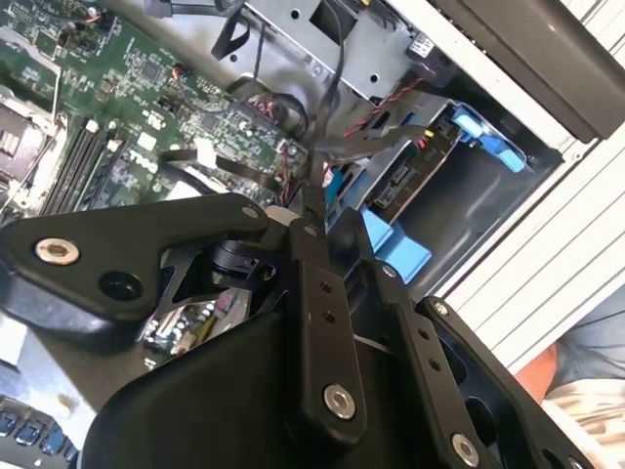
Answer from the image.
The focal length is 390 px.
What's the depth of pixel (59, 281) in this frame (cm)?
6.1 centimetres
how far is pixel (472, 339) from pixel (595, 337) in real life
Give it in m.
0.791 metres
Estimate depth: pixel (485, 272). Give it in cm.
42.7 centimetres
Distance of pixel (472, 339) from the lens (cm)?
10.7 centimetres
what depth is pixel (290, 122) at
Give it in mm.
336 millimetres
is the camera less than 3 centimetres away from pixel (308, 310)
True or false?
false
